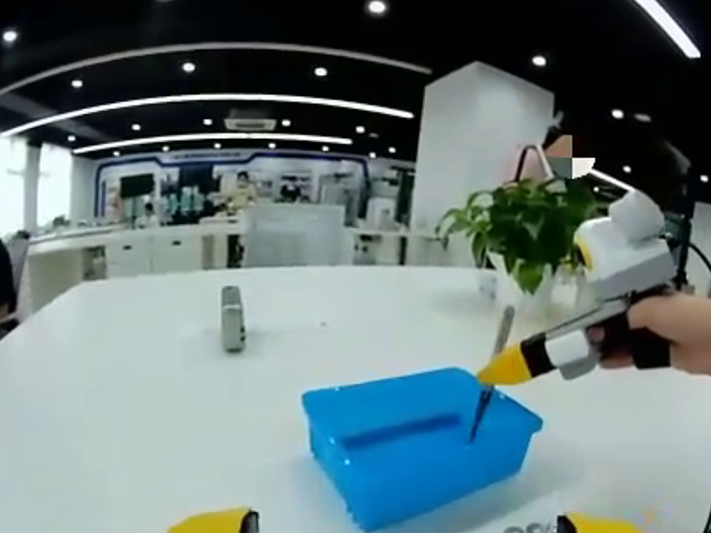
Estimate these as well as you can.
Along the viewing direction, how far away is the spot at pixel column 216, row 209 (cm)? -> From the viewpoint of this photo, the spot at pixel column 216, row 209 is 498.3 cm away.
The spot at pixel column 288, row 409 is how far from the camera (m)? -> The distance from the camera to the spot at pixel column 288, row 409 is 0.357 m.
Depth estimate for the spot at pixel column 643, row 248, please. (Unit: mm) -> Relative to the camera, the spot at pixel column 643, row 248 sits at a depth of 210 mm.
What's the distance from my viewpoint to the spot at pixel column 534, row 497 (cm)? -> The spot at pixel column 534, row 497 appears at a camera distance of 22.5 cm.
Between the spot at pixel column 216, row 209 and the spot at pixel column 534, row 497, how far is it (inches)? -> The real-world distance between the spot at pixel column 534, row 497 and the spot at pixel column 216, row 209 is approximately 209.0 in.
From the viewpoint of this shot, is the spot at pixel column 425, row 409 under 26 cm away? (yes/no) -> No
